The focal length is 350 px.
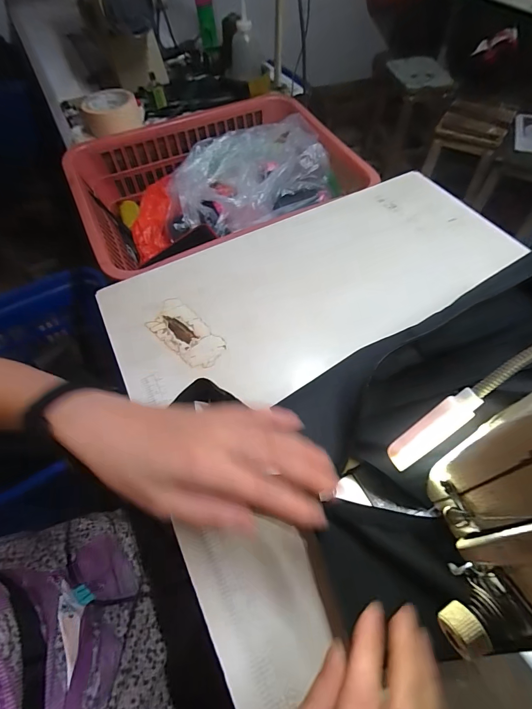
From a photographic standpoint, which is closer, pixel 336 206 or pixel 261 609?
pixel 261 609

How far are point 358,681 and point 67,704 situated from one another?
0.296m

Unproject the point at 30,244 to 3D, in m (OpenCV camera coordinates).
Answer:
(-0.882, -0.414, 1.322)

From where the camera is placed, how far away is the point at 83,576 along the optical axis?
416mm

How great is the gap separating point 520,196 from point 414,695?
4.870ft

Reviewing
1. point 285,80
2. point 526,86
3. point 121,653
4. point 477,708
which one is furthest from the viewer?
point 526,86

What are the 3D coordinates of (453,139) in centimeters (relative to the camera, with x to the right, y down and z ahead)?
(64.6, -74.0, 121.5)

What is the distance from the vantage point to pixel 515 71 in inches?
50.00

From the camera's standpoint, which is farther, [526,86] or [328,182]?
[526,86]

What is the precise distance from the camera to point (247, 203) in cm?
61.8

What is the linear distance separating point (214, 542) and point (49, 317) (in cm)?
70.7

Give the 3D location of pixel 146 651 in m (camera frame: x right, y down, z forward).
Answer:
(-0.132, 0.328, 0.390)

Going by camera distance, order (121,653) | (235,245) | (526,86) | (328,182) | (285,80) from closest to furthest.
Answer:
1. (121,653)
2. (235,245)
3. (328,182)
4. (285,80)
5. (526,86)

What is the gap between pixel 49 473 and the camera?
1.671ft

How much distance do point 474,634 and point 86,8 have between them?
3.515 ft

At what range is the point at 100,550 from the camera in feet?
1.468

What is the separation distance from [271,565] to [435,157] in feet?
4.874

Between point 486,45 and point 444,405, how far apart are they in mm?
1710

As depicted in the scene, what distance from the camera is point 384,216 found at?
514mm

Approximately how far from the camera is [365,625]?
0.206m

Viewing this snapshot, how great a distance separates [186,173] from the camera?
623 mm

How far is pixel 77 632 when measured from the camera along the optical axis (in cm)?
36.3
